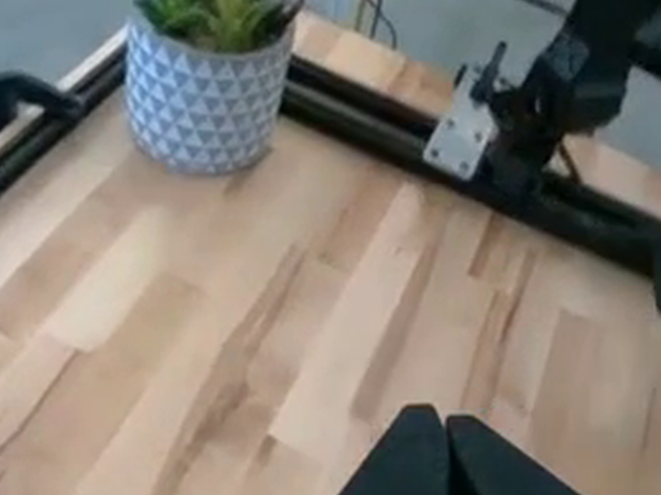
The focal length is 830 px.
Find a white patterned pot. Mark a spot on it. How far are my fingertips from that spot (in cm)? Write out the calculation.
Where the fingertips would meet: at (454, 448), depth ≈ 11.0 cm
White patterned pot: at (202, 95), depth ≈ 64.8 cm
Forward = object depth - fingertip depth = 64.8 - 11.0 = 53.8 cm
Right of the fingertips ≈ -14.7 cm
Down from the fingertips ≈ -18.2 cm
Straight-line distance = √(forward² + right² + down²) = √(53.8² + (-14.7)² + (-18.2)²) = 58.7 cm
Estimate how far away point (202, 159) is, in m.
0.70
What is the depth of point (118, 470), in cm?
52.8
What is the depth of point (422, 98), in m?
0.87
